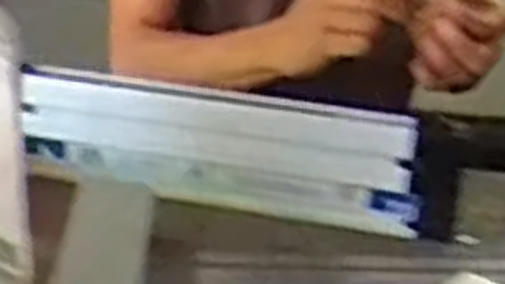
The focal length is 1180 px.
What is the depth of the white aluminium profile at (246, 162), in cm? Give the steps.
Edges: (22, 122), (412, 177)
Actual size ~ 34.9 cm
Size in the image = sqrt((412 - 22)**2 + (177 - 122)**2) = 394 px
Depth = focal length * actual size / size in the image = 1180 * 34.9 / 394 = 104.5 cm
